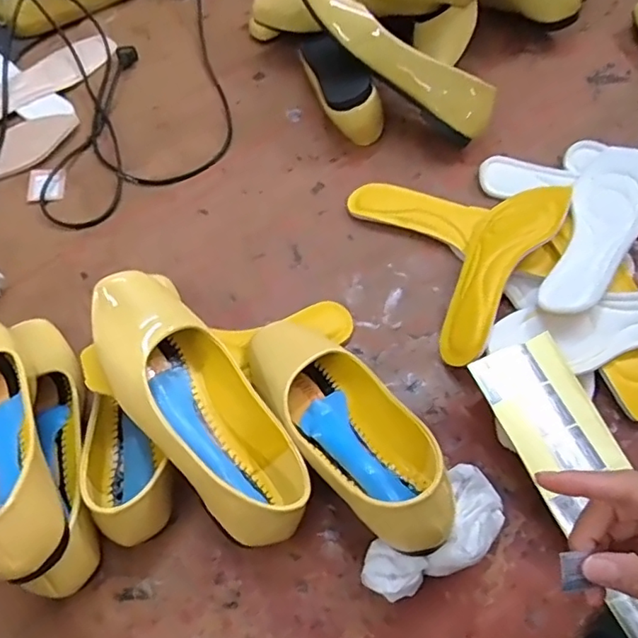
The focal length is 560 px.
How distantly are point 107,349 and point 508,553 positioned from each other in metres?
0.359

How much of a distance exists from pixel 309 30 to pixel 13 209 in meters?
0.425

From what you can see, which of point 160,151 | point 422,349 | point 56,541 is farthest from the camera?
point 160,151

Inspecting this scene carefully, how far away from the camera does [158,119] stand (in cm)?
73.8

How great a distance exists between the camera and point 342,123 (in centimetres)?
66.7

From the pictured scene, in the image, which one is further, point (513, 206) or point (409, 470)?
point (513, 206)

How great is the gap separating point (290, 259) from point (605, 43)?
1.854ft

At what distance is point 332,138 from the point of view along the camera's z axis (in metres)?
0.690

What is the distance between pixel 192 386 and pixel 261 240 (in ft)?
0.660

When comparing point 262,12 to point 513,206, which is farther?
point 262,12

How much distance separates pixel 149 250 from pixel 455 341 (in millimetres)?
342

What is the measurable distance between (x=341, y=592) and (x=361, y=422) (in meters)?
0.135

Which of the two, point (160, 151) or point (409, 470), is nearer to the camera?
point (409, 470)

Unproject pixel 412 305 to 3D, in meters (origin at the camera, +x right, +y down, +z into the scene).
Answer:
(0.096, -0.014, 0.567)

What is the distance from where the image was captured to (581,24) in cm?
80.9

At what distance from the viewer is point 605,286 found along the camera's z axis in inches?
20.69

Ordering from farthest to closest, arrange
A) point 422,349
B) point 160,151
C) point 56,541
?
point 160,151
point 422,349
point 56,541

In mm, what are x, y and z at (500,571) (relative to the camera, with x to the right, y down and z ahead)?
(145, 202, 430)

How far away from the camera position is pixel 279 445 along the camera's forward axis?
47.0 centimetres

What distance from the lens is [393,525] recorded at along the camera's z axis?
1.235 feet

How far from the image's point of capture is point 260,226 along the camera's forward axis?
0.628 m

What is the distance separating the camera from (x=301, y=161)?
67.9cm

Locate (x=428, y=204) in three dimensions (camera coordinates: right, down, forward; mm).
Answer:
(119, -123, 609)
